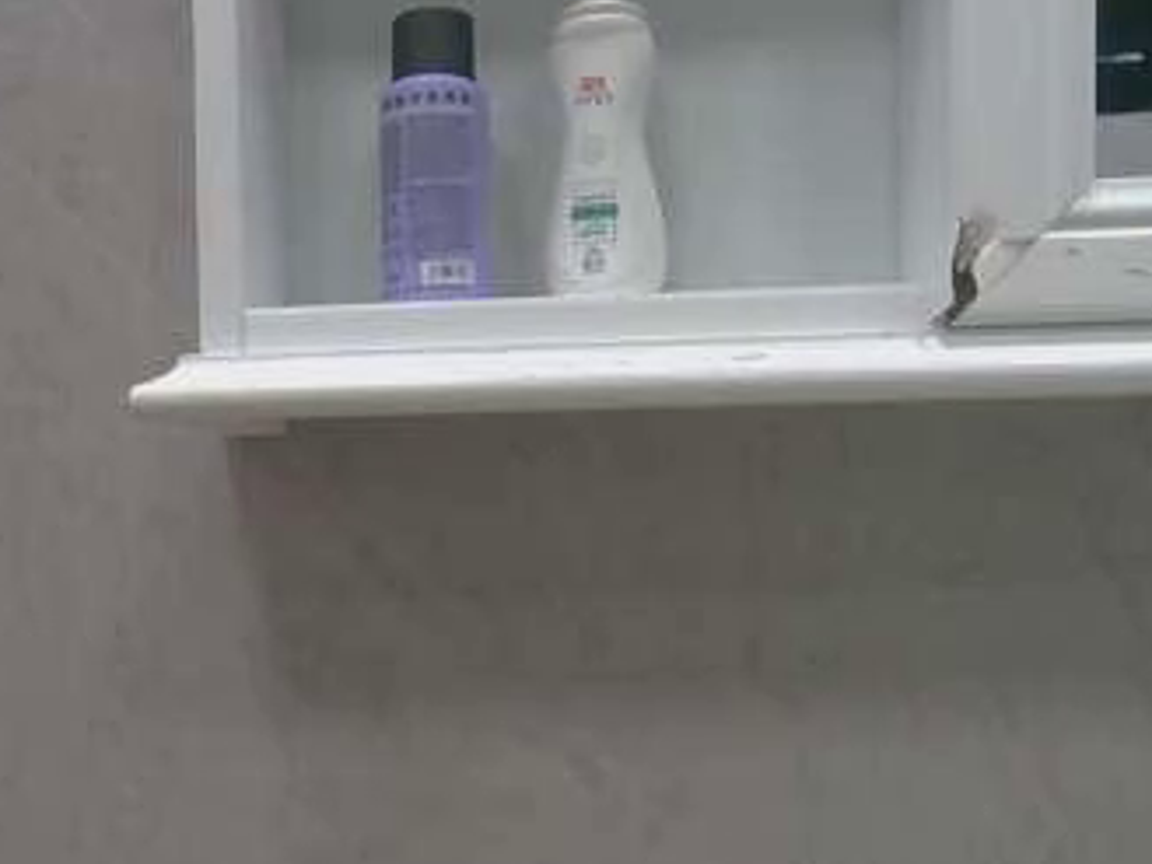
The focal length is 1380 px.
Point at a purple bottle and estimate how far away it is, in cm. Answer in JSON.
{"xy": [435, 155], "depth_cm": 55.4}
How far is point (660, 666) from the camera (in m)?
0.612
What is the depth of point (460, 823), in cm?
62.4
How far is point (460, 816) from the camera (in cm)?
62.4
